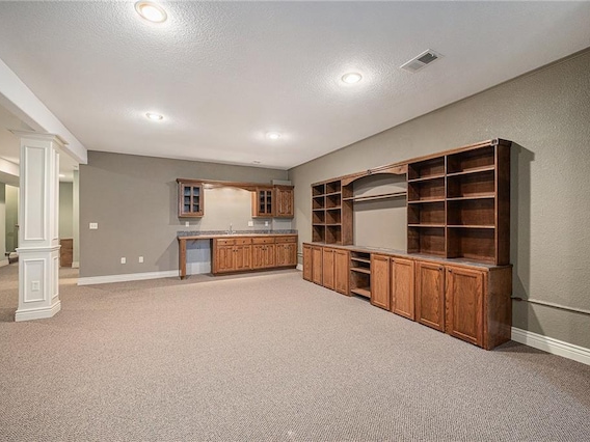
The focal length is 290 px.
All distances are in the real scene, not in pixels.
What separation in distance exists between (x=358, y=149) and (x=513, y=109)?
8.32 ft

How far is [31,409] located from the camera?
1966 mm

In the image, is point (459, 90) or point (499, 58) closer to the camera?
point (499, 58)

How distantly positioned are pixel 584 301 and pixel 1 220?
482 inches

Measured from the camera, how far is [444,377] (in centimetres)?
229

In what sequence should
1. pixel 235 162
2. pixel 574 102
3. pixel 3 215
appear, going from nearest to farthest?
pixel 574 102
pixel 235 162
pixel 3 215

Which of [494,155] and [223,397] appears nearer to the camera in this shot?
[223,397]

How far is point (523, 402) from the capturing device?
1969 mm

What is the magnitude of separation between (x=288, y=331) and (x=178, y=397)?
4.64 ft

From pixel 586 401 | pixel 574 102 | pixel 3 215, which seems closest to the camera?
pixel 586 401

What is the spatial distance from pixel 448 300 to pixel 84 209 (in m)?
6.62

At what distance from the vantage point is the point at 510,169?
3.00 m

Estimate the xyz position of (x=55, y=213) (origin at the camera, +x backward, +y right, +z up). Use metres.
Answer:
(-4.10, -3.37, 0.11)

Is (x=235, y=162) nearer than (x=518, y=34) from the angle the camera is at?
No

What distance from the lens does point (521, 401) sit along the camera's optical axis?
1.98 m

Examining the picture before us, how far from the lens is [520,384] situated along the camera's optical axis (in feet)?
7.15

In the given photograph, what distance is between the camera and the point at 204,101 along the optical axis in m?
3.48

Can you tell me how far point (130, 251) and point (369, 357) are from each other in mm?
5526

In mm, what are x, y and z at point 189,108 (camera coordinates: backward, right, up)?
(-3706, -1355, 1451)

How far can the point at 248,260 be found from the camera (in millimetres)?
6662

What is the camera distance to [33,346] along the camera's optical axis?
2.97m

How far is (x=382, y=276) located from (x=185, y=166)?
509cm

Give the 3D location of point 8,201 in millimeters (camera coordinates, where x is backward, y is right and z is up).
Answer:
(-9982, -9799, 659)
